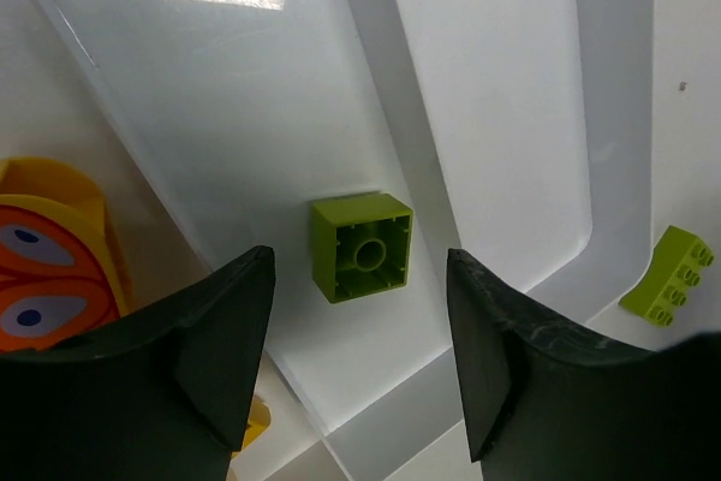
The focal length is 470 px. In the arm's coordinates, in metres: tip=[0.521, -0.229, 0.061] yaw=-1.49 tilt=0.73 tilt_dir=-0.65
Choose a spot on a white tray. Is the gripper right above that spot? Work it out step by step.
White tray: pixel (481, 93)
Going straight down, the gripper lands at: (333, 237)
Error right in the image ≈ 0.075 m
Error up in the image ≈ 0.042 m
Image right, in the arm's axes = (cos(yaw), sin(yaw)) = (cos(-1.49), sin(-1.49)) = (0.081, -0.997)
Image up, in the arm's axes = (-sin(yaw), cos(yaw)) = (0.997, 0.081)
Move = error right × image right + error up × image up = 0.075 × (0.081, -0.997) + 0.042 × (0.997, 0.081) = (0.048, -0.071) m
Goal = tip + move = (0.521, -0.229) + (0.048, -0.071) = (0.569, -0.300) m
Length of the move = √(0.048² + (-0.071)²) = 0.086 m
Lined up (within 0.02 m)? 0.086 ≥ 0.02, so no
